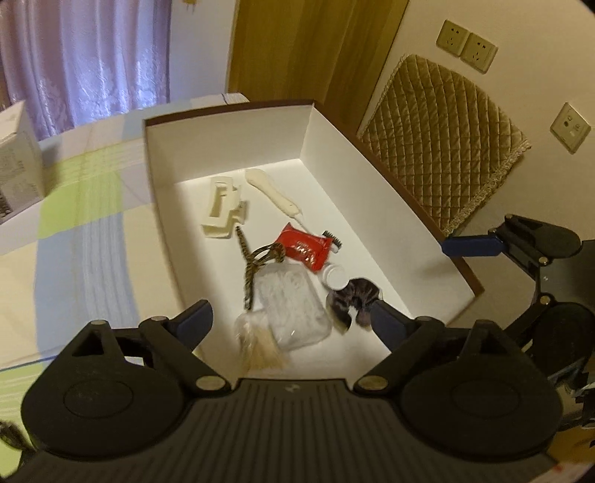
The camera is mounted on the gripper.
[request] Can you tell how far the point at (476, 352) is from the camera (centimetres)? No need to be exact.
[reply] Roughly 7 centimetres.
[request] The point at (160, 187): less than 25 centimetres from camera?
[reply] Nope.
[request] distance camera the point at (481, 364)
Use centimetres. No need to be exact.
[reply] I'd estimate 6 centimetres.
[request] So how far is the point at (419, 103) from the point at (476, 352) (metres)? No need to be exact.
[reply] Roughly 0.74 metres.
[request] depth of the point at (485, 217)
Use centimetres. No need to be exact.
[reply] Depth: 63 centimetres.
